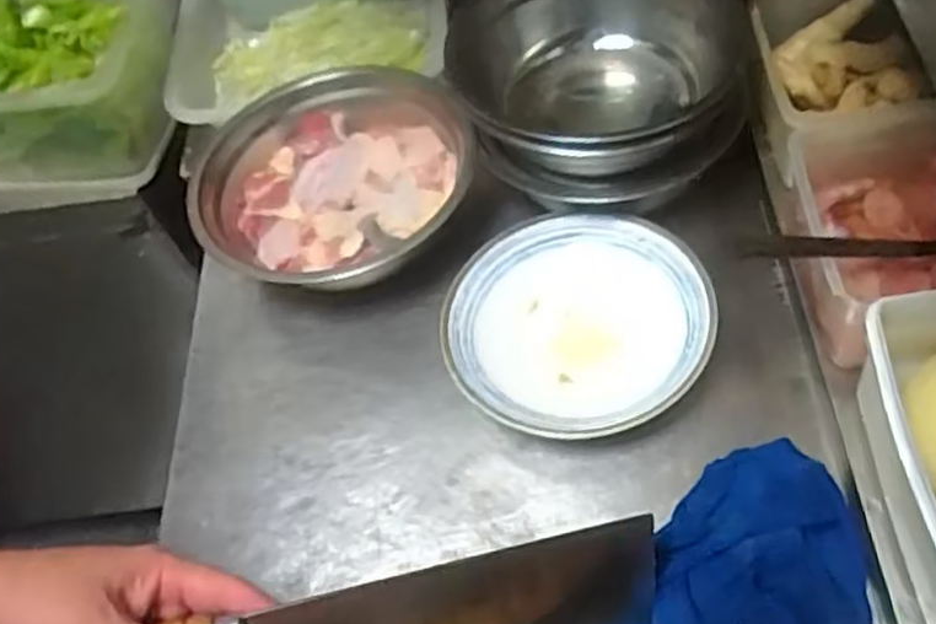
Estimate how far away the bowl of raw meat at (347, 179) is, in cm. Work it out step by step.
Edge pixels: (191, 177), (473, 177)
Physical size ≈ 23.8 cm
Size in pixels = 473 − 191 = 282 px
Focal length ≈ 870 px
Depth = focal length × physical size ÷ size in pixels = 870 × 23.8 ÷ 282 = 73.4 cm
